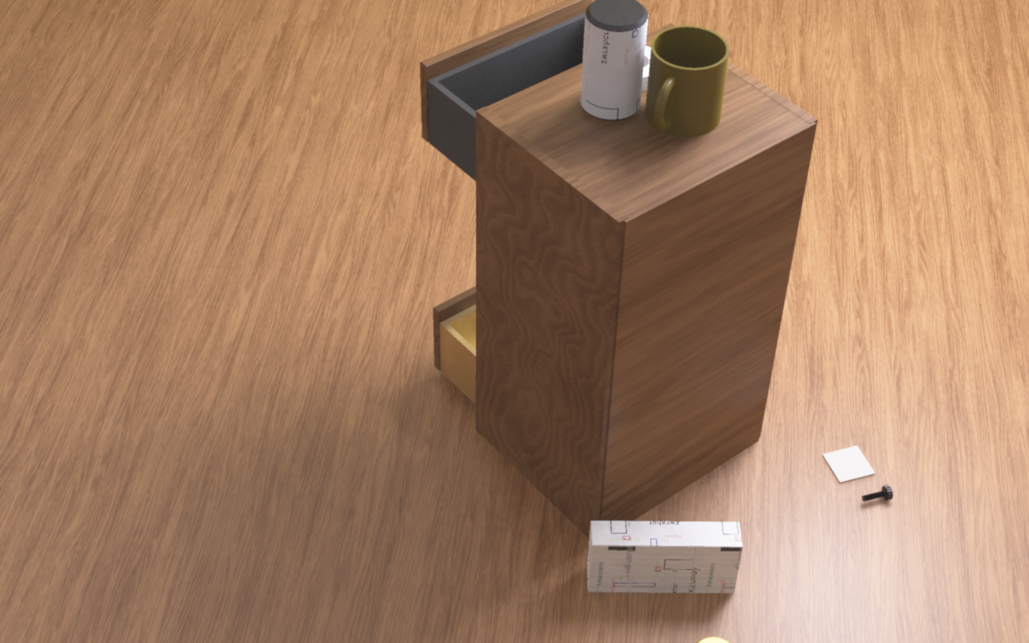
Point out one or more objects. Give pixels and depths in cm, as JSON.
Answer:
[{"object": "mug", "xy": [686, 89], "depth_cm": 170.3}, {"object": "bolt", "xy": [883, 493], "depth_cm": 204.5}]

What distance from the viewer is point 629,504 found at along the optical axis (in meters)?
1.992

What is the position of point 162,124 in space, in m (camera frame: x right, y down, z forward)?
(-0.563, -0.315, 2.596)

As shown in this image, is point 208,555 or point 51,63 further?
point 51,63

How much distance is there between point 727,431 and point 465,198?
63.7cm

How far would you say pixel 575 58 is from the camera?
2.008m

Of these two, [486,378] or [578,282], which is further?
[486,378]

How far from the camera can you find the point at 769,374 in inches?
80.18

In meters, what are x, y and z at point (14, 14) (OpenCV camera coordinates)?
(-0.870, -0.533, 2.817)

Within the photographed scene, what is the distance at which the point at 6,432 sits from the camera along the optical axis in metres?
2.111

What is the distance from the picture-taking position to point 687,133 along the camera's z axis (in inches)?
68.60

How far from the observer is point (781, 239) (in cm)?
186.4

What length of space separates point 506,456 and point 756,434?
32.8 cm

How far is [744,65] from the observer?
2.744 meters

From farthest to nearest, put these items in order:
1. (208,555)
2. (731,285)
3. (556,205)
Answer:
(208,555) > (731,285) > (556,205)

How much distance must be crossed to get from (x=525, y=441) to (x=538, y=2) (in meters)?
1.110

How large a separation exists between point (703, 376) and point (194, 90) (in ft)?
3.749

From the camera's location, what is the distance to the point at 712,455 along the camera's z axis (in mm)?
2061
